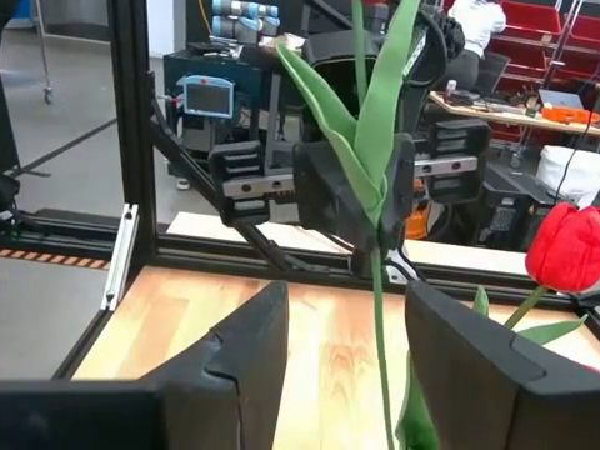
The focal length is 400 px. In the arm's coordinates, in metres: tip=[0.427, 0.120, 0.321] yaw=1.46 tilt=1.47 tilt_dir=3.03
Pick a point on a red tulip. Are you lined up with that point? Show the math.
Red tulip: pixel (574, 274)
Going straight down, the gripper lands: below the picture
Gap right in the picture ~ 0.128 m
Gap up in the picture ~ 0.086 m
Picture right, in the arm's axes = (cos(yaw), sin(yaw)) = (cos(1.46), sin(1.46)) = (0.111, 0.994)
Picture up, in the arm's axes = (-sin(yaw), cos(yaw)) = (-0.994, 0.111)
Move = gap right * picture right + gap up * picture up = 0.128 * (0.111, 0.994) + 0.086 * (-0.994, 0.111) = (-0.071, 0.137) m
Target = tip + move = (0.427, 0.120) + (-0.071, 0.137) = (0.356, 0.257) m
Distance to move = sqrt((-0.071)**2 + 0.137**2) = 0.154 m
Lined up (within 0.02 m)? 0.154 >= 0.02, so no
